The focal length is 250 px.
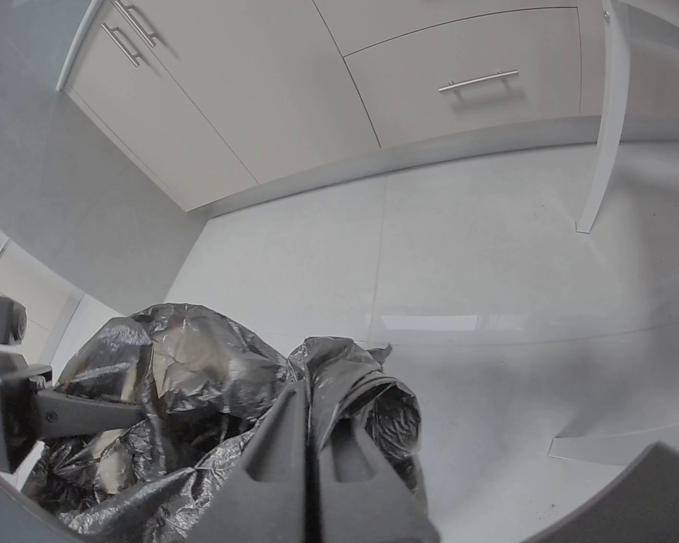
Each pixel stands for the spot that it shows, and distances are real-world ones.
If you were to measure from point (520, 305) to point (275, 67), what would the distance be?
625 millimetres

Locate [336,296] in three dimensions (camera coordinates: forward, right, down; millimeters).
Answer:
(515, -5, 52)

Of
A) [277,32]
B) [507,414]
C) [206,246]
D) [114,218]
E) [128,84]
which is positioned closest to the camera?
[507,414]

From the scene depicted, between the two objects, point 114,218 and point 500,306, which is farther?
point 114,218

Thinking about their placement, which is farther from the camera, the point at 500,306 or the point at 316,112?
the point at 316,112

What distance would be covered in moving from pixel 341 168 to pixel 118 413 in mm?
689

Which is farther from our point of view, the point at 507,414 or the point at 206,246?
the point at 206,246

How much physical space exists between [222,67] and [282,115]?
0.176 meters

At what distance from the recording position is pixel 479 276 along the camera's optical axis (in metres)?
0.419

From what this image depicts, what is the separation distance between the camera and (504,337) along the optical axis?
1.153 ft

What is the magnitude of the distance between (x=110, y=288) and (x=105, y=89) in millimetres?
618

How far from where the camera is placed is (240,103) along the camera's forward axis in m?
0.474

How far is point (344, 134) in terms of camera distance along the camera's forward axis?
0.523 meters

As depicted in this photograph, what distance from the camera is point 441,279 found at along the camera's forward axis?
1.459ft

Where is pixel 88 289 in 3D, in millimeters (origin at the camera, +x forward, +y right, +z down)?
(535, -759, 70)

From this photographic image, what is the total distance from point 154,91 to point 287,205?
0.517m

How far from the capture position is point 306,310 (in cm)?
52.7

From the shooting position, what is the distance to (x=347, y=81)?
41.6 centimetres

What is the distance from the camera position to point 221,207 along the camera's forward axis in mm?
897

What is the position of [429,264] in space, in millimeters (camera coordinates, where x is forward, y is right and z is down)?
(472, 173, -13)

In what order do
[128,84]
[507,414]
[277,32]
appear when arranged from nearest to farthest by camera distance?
[507,414]
[277,32]
[128,84]

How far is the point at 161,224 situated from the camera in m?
0.779

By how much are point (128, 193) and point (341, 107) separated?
29.92 inches
